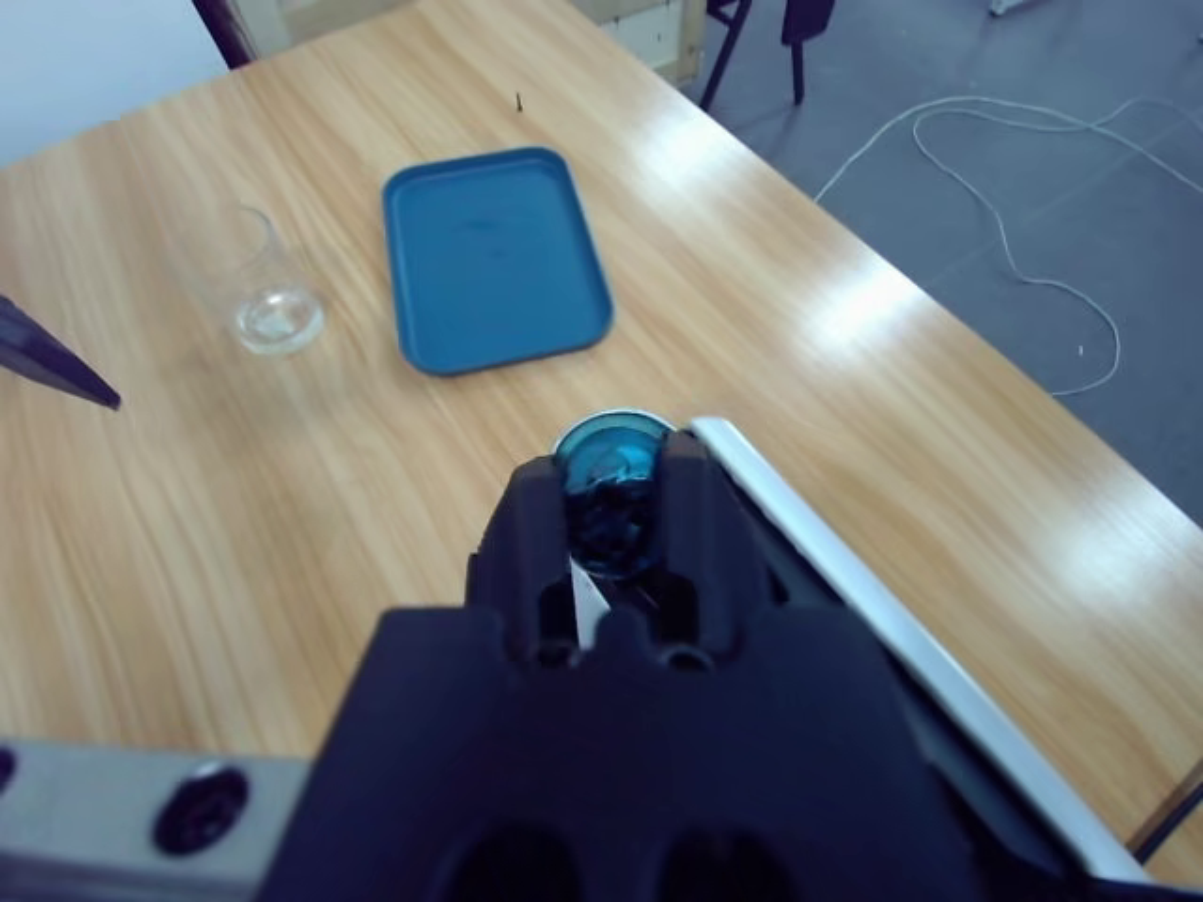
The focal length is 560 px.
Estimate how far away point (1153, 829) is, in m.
0.300
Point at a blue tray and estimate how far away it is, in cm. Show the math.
Pixel: (499, 282)
Edge pixels: (394, 278), (591, 238)
Apparent size = √((591 - 394)² + (278 - 238)²) = 201 px
True size ≈ 17.0 cm
Distance = focal length · true size / apparent size = 560 · 17.0 / 201 = 47.4 cm
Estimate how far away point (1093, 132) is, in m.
1.813
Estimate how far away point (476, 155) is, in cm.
54.3
